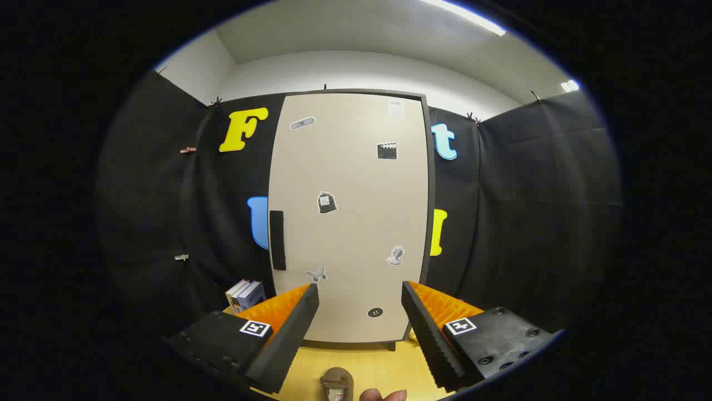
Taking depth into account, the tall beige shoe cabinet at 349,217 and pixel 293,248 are 0.143 m apart.
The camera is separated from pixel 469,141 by 0.913 m.
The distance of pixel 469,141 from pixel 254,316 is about 1.242 m.
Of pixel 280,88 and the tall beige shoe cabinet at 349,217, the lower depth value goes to the tall beige shoe cabinet at 349,217.
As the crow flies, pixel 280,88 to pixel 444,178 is 1.173 m.
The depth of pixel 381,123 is 0.365 m.
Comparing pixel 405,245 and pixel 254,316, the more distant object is pixel 405,245.
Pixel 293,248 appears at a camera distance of 0.362 m.
